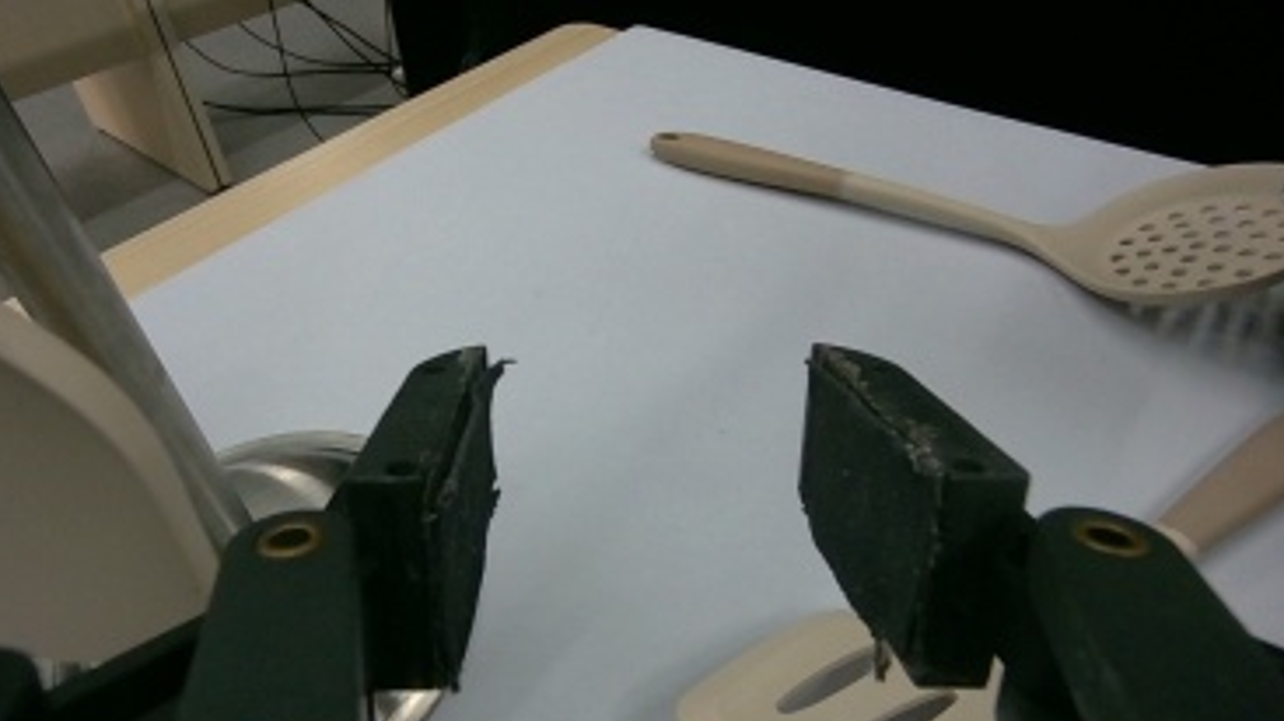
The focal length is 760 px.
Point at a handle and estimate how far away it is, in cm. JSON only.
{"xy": [1275, 463], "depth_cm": 28.1}
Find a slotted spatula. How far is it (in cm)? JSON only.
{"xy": [792, 708], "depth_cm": 22.9}
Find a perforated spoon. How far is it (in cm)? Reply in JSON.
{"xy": [1198, 236], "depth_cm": 34.7}
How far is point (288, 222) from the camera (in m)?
0.439
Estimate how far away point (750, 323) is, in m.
0.364
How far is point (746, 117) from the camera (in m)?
0.514
